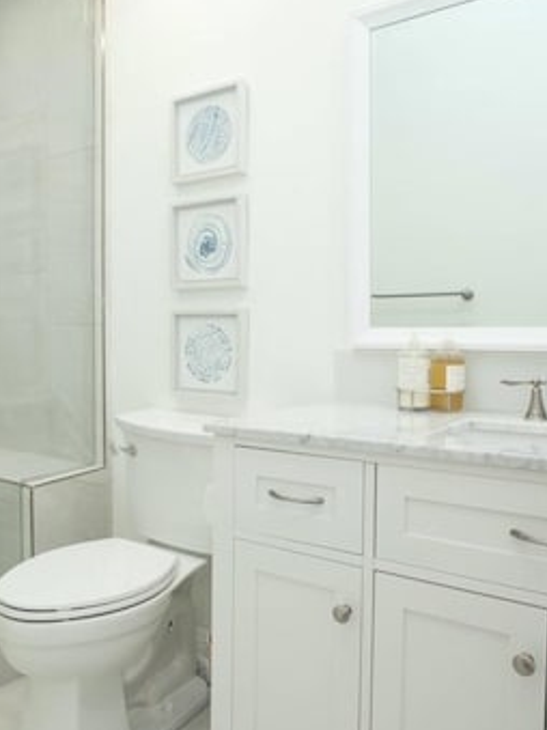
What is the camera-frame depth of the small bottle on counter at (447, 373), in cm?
139.0
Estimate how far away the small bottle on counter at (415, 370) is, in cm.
137.8
